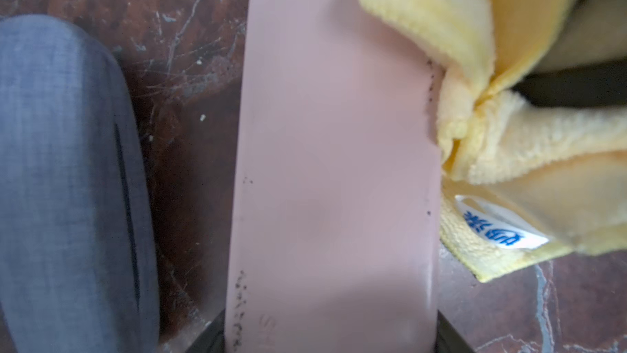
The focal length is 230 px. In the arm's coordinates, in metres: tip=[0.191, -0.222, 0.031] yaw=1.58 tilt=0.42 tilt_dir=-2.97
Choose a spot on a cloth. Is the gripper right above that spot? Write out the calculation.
Cloth: at (79, 289)
Where the gripper would land: (333, 285)
Offset right in the picture ≈ -0.099 m
Offset up in the picture ≈ 0.012 m
Picture right, in the arm's axes = (cos(yaw), sin(yaw)) = (cos(1.58), sin(1.58)) = (-0.009, 1.000)
Picture up, in the arm's axes = (-sin(yaw), cos(yaw)) = (-1.000, -0.009)
Move = offset right × picture right + offset up × picture up = -0.099 × (-0.009, 1.000) + 0.012 × (-1.000, -0.009) = (-0.011, -0.099) m
Goal = tip + move = (0.191, -0.222) + (-0.011, -0.099) = (0.180, -0.321) m
Length of the move = √((-0.011)² + (-0.099)²) = 0.100 m
Lined up (within 0.02 m)? 0.100 ≥ 0.02, so no
